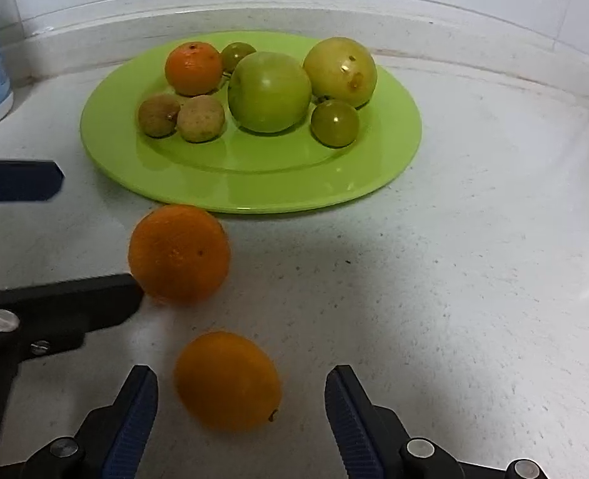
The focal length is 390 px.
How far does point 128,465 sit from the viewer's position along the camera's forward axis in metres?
0.075

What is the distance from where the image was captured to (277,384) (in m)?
0.120

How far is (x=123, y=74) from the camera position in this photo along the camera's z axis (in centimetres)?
25.0

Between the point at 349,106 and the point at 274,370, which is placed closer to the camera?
the point at 274,370

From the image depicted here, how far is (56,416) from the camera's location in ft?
0.391

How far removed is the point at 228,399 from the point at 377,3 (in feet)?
1.174

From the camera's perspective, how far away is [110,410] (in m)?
0.083

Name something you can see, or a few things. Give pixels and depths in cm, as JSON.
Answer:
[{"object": "counter", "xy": [518, 277], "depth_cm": 18.9}, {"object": "plate", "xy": [386, 159], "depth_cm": 20.7}]

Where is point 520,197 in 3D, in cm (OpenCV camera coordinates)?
(15.7, -3.1, 23.3)

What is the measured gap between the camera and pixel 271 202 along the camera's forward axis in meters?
0.175

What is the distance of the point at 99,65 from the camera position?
0.978 ft

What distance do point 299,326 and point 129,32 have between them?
0.294 m

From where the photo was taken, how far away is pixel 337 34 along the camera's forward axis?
32.6cm

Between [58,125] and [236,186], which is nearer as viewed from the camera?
[236,186]

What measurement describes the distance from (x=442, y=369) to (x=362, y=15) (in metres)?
0.308

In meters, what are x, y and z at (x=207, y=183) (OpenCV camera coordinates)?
(-0.042, -0.028, 0.186)

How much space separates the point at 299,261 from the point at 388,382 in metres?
0.068

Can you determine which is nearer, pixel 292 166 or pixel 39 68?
pixel 292 166
